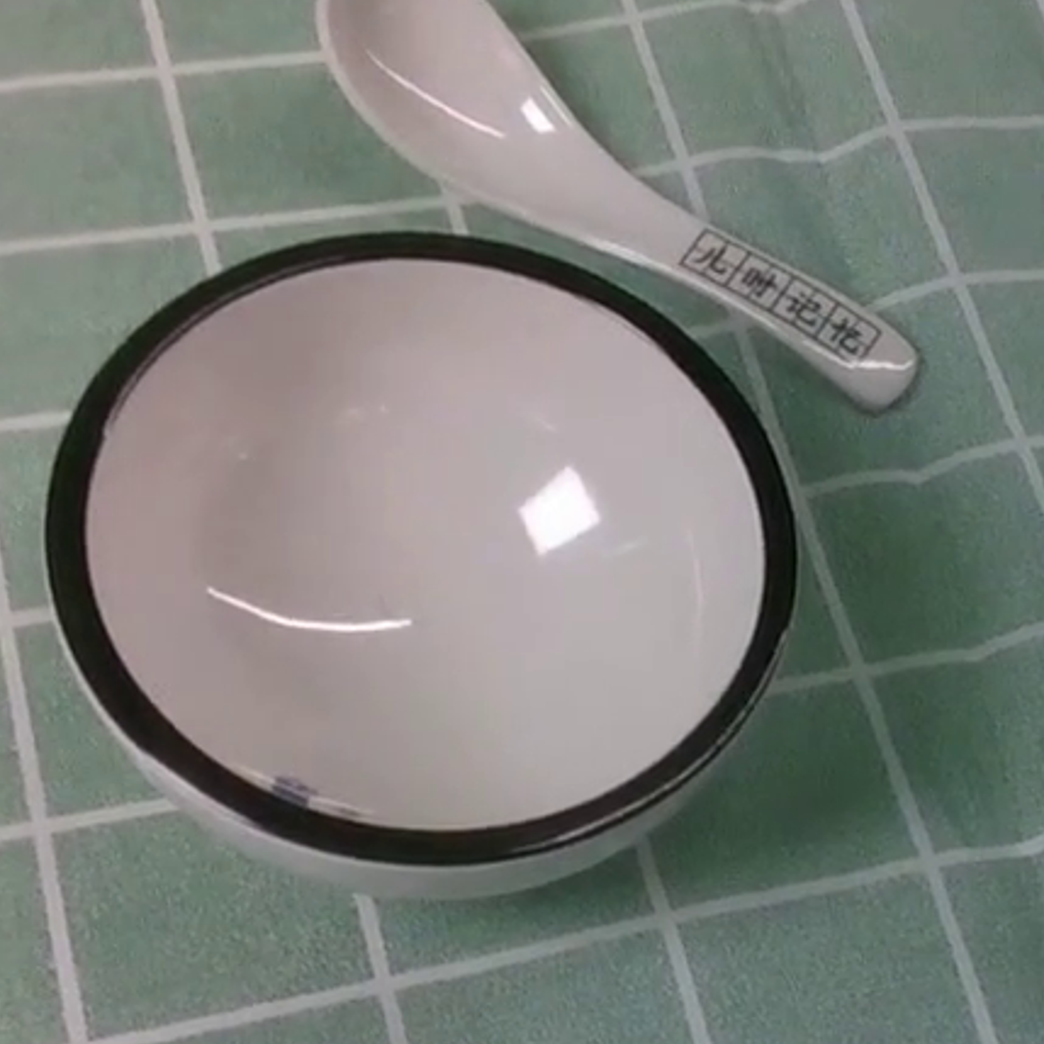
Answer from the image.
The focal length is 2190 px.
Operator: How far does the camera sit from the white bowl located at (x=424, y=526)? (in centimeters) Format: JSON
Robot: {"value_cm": 36.6}
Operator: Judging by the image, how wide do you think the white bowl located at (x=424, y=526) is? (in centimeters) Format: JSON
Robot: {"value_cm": 11.1}
